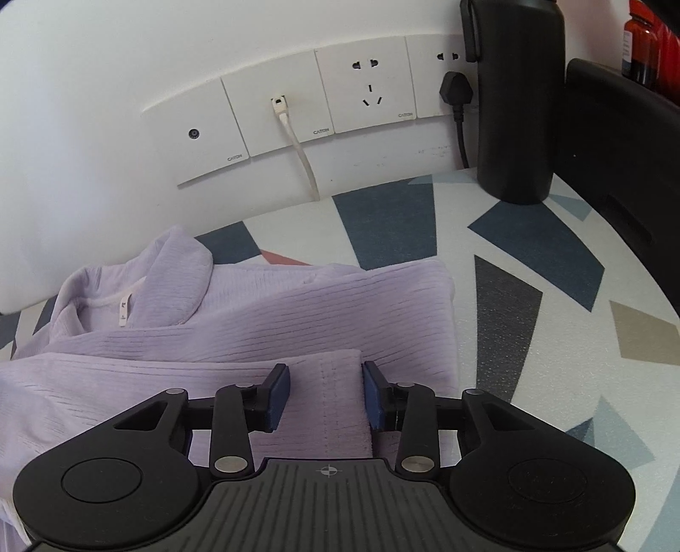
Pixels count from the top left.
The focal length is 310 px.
the spot at pixel (127, 73) depth (from camera): 20.1 centimeters.
the spot at pixel (351, 382) depth (from camera): 13.5 centimeters.
the spot at pixel (559, 307) depth (from camera): 18.7 centimeters.
the spot at pixel (69, 289) depth (from camera): 27.4 centimeters.
